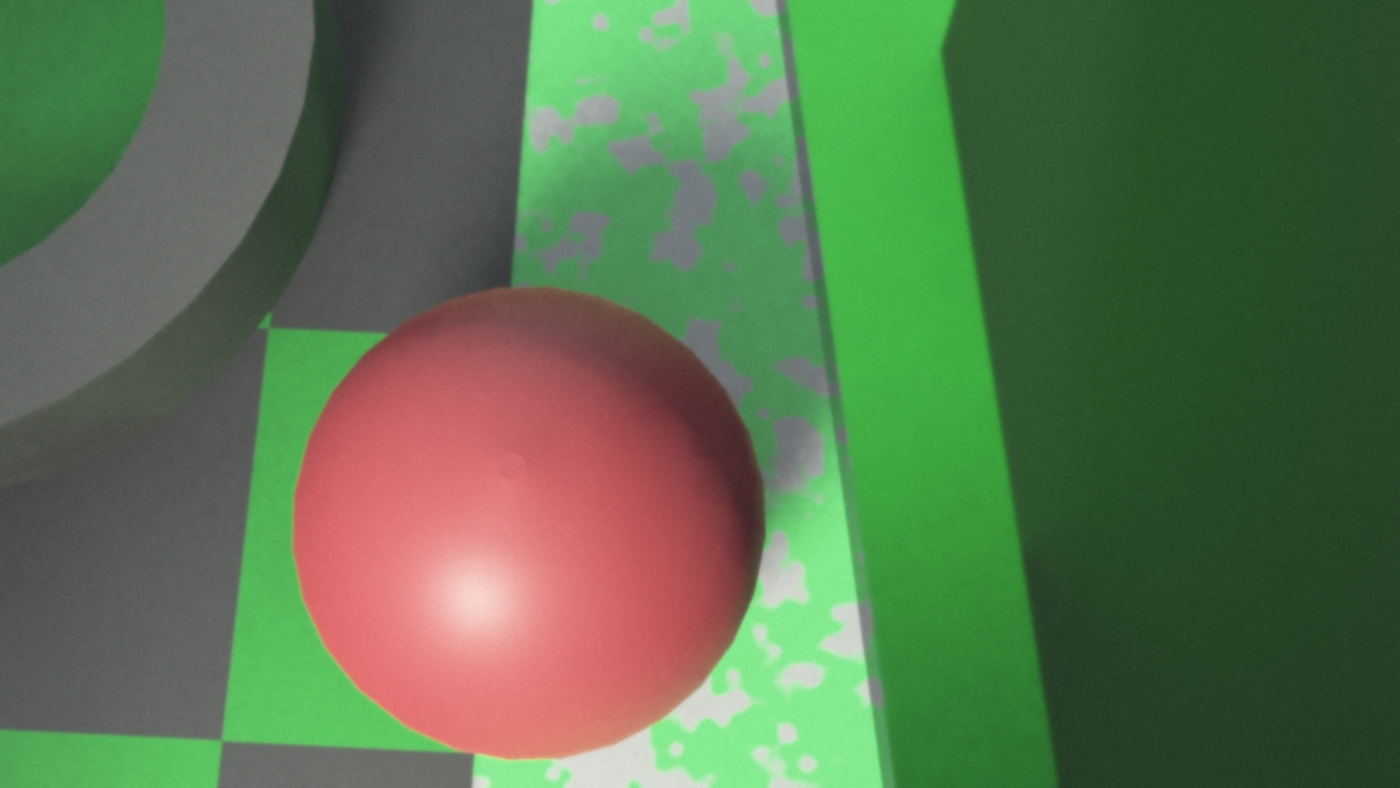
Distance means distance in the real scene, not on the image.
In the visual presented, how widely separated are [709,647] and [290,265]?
3.49 inches

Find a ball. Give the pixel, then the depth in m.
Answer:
(529, 523), 0.202 m

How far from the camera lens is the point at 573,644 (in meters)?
0.20

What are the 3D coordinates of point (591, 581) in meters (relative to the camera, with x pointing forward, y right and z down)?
(0.203, -0.012, 0.020)

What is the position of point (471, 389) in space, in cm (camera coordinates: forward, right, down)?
(20.7, -2.5, 0.0)

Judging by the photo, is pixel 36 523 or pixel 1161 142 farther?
pixel 1161 142

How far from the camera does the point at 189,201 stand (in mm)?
246

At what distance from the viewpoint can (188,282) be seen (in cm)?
24.3

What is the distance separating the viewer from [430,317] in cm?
22.0

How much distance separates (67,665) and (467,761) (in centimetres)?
5.5

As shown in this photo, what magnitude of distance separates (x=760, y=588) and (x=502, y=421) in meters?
0.07

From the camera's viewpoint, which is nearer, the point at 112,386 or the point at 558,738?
the point at 558,738

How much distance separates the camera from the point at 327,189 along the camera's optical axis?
270 mm

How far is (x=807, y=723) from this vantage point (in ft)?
0.83

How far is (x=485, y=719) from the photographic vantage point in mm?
211

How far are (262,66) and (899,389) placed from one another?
80.1 centimetres

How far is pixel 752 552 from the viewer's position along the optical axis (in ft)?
0.72

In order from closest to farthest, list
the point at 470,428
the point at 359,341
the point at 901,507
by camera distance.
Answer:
the point at 470,428
the point at 359,341
the point at 901,507
